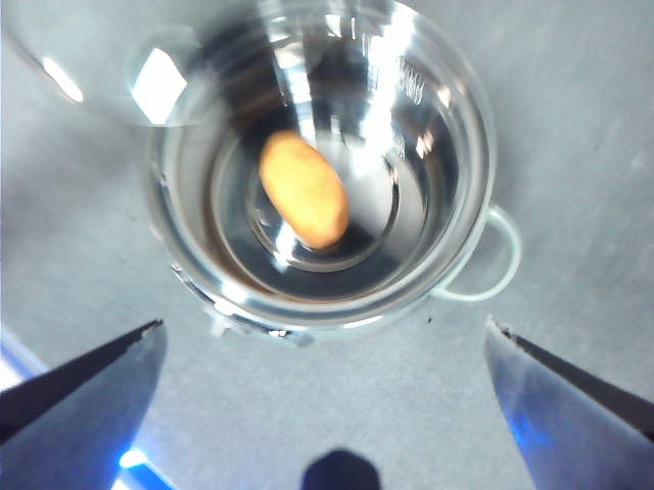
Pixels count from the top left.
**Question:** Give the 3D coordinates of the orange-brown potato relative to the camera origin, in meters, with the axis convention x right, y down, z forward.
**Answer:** (-0.023, -0.037, 0.339)

